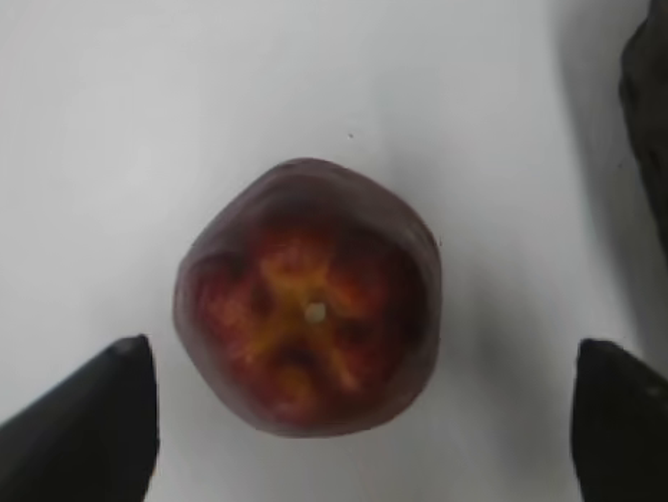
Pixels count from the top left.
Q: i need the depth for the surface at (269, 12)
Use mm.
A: around 229 mm
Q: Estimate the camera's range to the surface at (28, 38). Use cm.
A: around 22.0 cm
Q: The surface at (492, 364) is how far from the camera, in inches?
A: around 9.7 in
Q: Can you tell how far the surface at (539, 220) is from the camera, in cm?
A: around 24.5 cm
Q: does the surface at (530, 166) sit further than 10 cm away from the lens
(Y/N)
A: Y
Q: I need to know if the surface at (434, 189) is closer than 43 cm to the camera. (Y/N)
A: Y
